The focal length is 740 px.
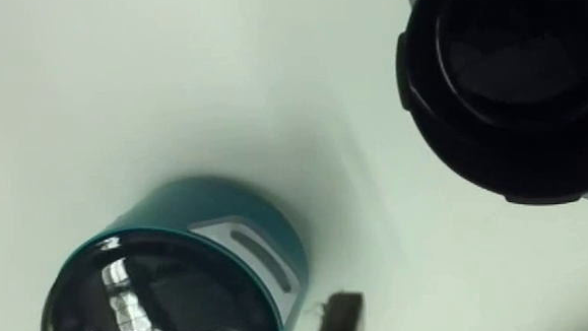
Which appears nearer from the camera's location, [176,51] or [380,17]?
[380,17]

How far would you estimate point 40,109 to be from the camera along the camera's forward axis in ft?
1.44

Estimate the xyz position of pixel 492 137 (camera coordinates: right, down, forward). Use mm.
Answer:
(94, -14, 347)

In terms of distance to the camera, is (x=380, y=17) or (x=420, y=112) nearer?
(x=420, y=112)

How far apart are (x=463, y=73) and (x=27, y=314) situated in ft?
1.01

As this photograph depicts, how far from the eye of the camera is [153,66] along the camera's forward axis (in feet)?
1.36

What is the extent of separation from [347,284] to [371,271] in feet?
0.05

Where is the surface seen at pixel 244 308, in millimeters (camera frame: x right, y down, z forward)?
(-22, 66, 350)

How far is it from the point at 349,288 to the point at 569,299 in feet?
0.41

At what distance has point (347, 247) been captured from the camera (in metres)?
0.42

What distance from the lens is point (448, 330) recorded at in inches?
16.73

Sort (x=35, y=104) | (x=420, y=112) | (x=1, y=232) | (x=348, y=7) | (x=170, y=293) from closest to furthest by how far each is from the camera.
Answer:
1. (x=420, y=112)
2. (x=170, y=293)
3. (x=348, y=7)
4. (x=35, y=104)
5. (x=1, y=232)

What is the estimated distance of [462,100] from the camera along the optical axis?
1.163 feet

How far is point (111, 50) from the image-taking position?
418mm

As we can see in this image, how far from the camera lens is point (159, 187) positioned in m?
0.44

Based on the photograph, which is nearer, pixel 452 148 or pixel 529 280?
pixel 452 148

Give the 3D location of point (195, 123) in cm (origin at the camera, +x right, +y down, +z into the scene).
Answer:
(-5.1, -2.2, 42.0)

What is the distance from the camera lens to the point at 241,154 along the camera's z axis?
419 mm

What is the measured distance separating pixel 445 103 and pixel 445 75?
19mm

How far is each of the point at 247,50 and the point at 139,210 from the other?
98 millimetres

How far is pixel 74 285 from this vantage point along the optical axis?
1.194ft

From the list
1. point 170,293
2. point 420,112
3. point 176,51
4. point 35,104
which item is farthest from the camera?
point 35,104

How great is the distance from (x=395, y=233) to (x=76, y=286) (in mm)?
164
